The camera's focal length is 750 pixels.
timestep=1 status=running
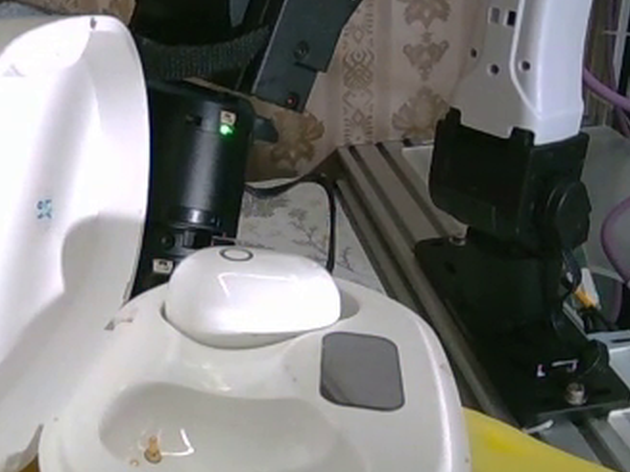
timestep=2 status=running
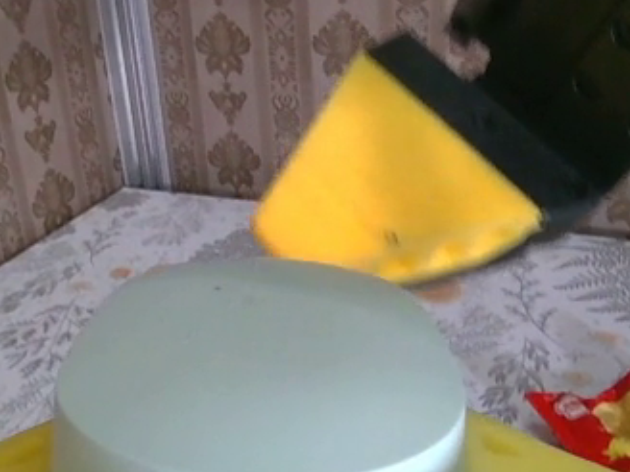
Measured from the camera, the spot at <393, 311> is 8 cm away.
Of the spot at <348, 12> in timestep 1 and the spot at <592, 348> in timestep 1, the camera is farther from the spot at <592, 348> in timestep 1.
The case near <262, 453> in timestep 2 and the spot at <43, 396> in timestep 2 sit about 50 cm from each other.
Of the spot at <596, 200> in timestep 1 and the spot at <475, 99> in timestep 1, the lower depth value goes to the spot at <475, 99> in timestep 1.
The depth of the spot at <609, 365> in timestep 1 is 50 cm.
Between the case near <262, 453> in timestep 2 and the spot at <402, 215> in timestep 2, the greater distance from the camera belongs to the spot at <402, 215> in timestep 2.
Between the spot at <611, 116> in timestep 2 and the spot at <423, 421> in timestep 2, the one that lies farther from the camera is the spot at <611, 116> in timestep 2.
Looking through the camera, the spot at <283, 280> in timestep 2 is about 8 cm away.
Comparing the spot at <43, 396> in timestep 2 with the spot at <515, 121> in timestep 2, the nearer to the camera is the spot at <515, 121> in timestep 2.
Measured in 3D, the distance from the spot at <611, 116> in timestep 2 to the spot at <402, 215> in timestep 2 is 5 cm.
